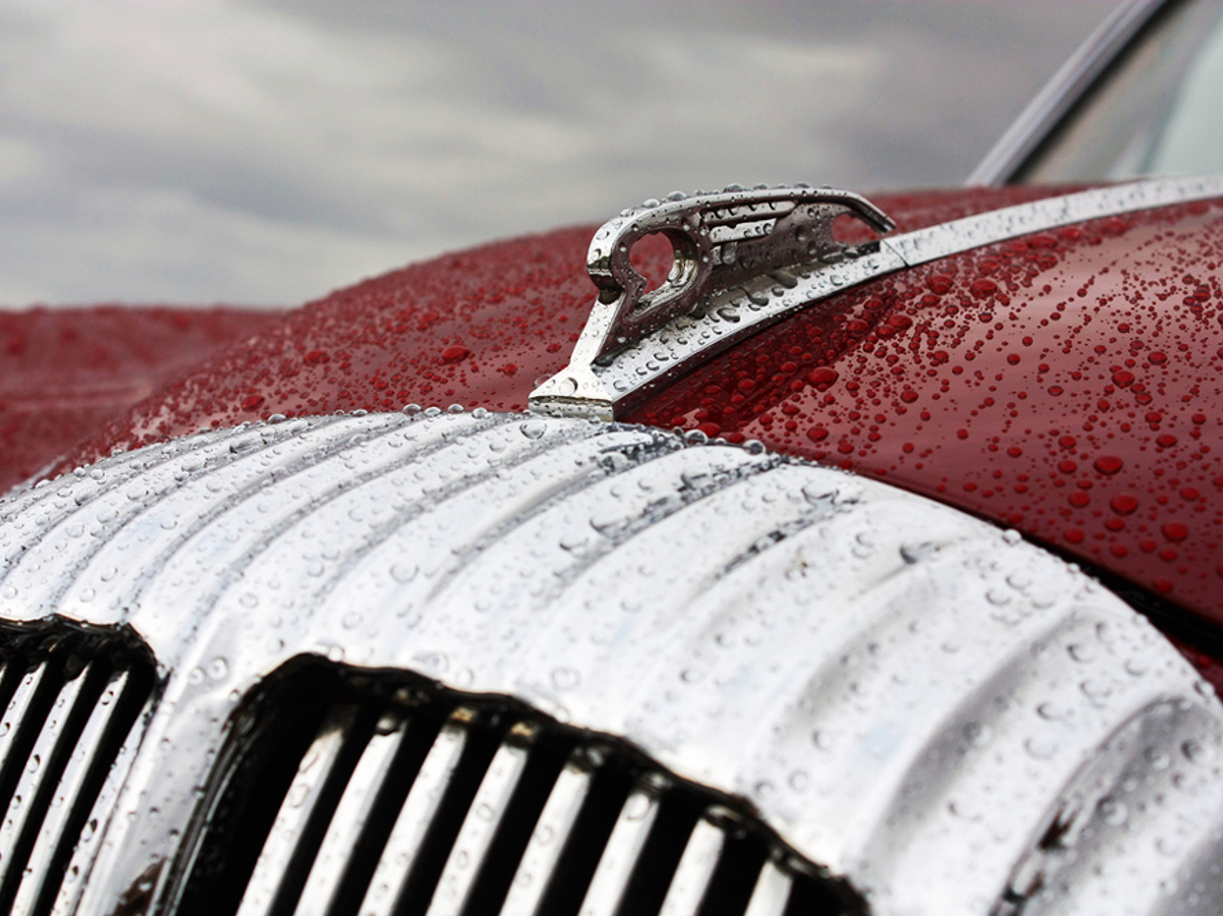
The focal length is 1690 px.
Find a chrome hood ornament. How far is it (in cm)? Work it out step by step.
Pixel: (700, 274)
Edge pixels: (530, 398), (857, 194)
Size in the image = sqrt((857 - 530)**2 + (398 - 194)**2) = 385 px
True size ~ 14.0 cm
Depth = focal length * true size / size in the image = 1690 * 14.0 / 385 = 61.5 cm
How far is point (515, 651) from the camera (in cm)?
46.6
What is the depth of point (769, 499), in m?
0.510
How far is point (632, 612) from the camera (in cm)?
47.1
